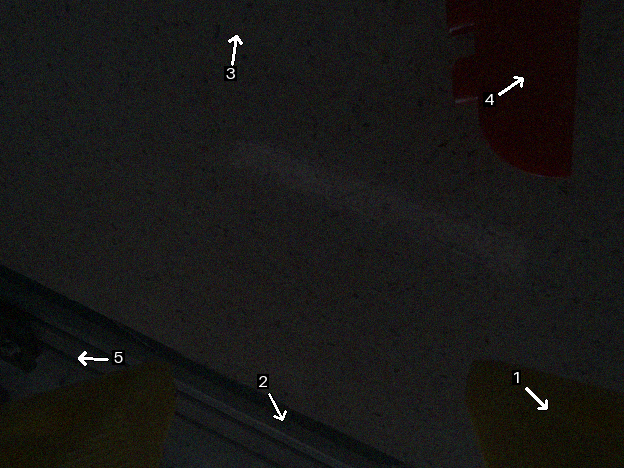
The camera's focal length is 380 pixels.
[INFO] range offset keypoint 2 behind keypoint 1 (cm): 18.3
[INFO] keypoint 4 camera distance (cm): 8.2
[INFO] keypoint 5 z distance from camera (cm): 29.3
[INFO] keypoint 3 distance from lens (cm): 12.9
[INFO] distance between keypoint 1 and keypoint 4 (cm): 6.6
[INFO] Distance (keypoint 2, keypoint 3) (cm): 22.2
